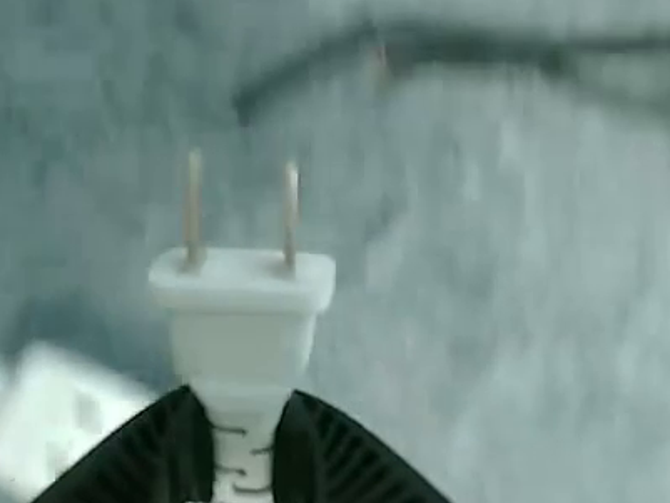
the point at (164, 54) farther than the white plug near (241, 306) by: 87 millimetres
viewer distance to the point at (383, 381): 198 millimetres
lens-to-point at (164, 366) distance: 189 millimetres
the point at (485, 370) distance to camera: 202 millimetres
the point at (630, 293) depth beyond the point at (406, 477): 106 millimetres
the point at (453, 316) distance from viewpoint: 201 millimetres
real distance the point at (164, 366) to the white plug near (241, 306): 92 millimetres
